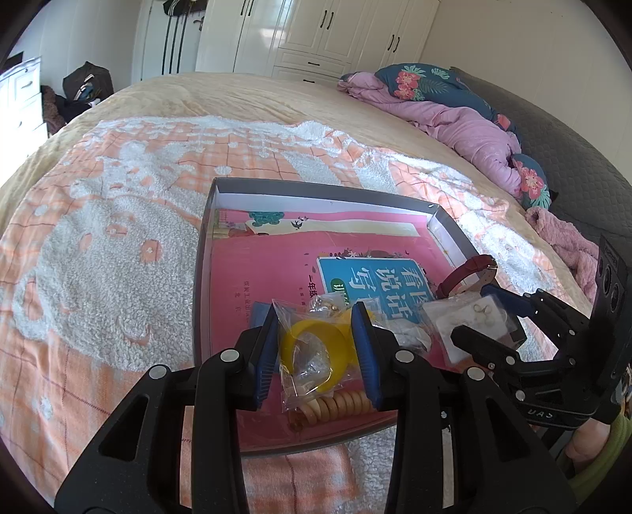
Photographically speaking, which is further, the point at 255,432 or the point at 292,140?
the point at 292,140

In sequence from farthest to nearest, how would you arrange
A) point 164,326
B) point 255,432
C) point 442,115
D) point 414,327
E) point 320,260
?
point 442,115
point 320,260
point 414,327
point 164,326
point 255,432

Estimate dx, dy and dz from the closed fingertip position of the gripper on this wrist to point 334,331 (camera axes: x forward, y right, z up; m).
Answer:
(-0.004, 0.010, -0.008)

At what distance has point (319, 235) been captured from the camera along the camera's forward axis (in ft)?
0.820

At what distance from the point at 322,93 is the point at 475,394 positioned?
1.351 meters

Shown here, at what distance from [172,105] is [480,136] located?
120.8cm

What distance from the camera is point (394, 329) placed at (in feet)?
0.524

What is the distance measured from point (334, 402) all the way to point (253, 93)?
0.934 metres

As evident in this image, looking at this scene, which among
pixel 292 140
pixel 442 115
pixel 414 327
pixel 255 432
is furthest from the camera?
pixel 442 115

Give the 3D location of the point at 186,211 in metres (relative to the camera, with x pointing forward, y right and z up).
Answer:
(0.226, -0.135, 0.042)

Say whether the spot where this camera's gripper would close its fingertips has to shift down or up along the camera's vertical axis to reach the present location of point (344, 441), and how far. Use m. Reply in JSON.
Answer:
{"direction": "down", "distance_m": 0.061}

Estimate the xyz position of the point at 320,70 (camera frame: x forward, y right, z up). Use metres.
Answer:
(2.028, 0.056, 1.888)

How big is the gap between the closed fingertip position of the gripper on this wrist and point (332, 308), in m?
0.030

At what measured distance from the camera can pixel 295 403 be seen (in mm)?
108

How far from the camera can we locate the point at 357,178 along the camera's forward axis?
1.272 feet

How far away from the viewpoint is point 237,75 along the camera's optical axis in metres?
1.067

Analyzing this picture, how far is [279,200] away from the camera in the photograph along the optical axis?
0.253 m

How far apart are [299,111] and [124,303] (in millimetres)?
694

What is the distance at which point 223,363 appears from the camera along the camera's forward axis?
7.1 cm

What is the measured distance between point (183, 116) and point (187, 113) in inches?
1.04

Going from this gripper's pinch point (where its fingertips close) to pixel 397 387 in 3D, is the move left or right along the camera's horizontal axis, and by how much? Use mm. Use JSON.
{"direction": "right", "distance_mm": 26}

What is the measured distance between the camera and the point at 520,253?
0.390 metres

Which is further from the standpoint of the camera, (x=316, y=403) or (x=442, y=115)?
(x=442, y=115)

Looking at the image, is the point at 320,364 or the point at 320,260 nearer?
the point at 320,364

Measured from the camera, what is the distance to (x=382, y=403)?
6.3cm

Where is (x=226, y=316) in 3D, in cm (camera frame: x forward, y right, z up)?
(16.3, -6.4, -4.6)

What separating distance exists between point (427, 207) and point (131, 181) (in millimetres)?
404
